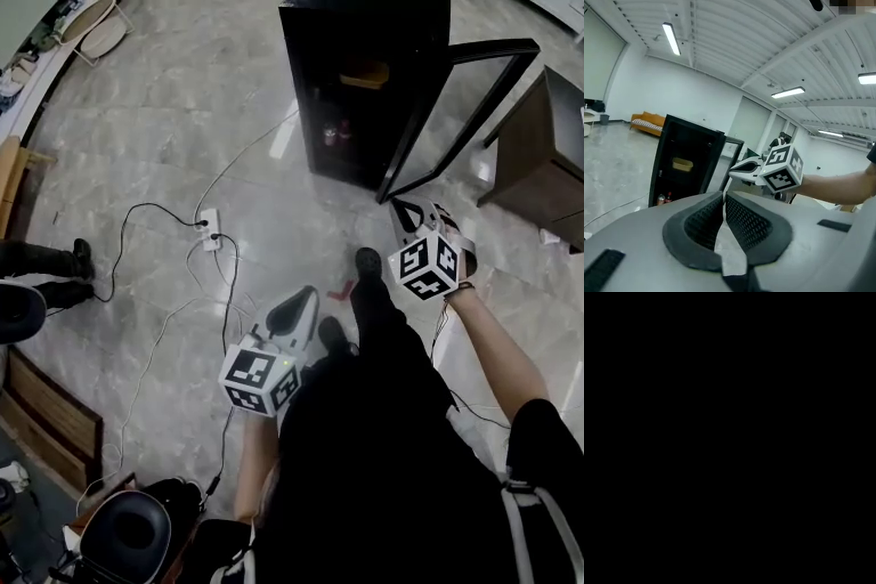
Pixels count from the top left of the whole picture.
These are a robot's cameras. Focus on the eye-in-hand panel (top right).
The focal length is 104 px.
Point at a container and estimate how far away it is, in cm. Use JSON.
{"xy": [683, 165], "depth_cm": 79.6}
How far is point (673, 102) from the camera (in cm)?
350.8
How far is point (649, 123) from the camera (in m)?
3.071
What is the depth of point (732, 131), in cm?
430.3
